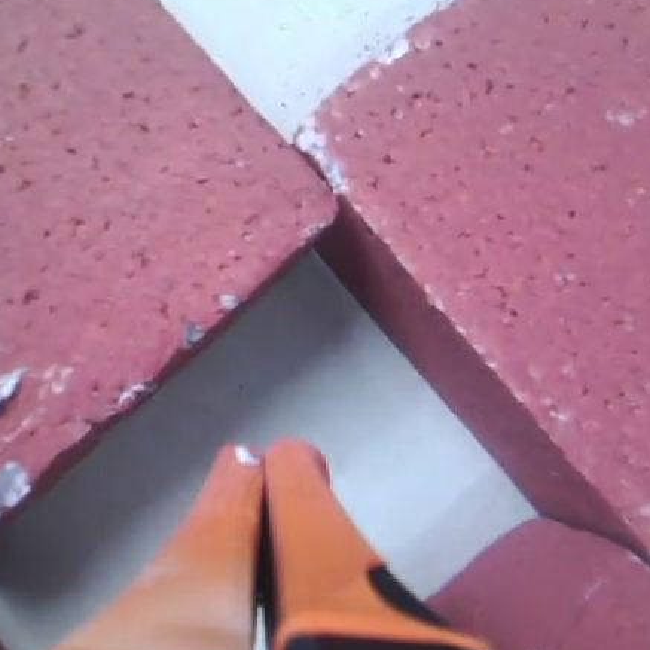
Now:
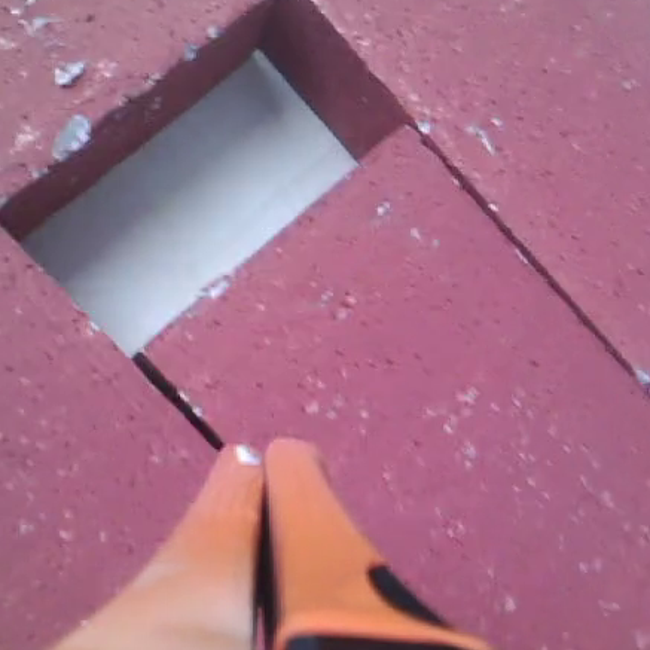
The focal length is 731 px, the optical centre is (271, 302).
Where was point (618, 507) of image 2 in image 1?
out of view
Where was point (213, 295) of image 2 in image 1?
out of view
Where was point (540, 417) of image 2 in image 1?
out of view
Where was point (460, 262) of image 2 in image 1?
out of view
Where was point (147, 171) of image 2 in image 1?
hidden
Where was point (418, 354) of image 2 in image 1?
out of view
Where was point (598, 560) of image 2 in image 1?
out of view
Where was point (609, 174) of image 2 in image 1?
out of view
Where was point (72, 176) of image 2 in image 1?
hidden
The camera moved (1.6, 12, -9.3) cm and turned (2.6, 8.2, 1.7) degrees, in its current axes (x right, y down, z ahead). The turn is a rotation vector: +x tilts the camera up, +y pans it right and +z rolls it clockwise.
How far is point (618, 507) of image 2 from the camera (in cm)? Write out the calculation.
In image 1: out of view, so can't triangulate
Depth ~ 24.0 cm
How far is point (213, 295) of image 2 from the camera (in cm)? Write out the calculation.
In image 1: out of view, so can't triangulate
Depth ~ 22.1 cm
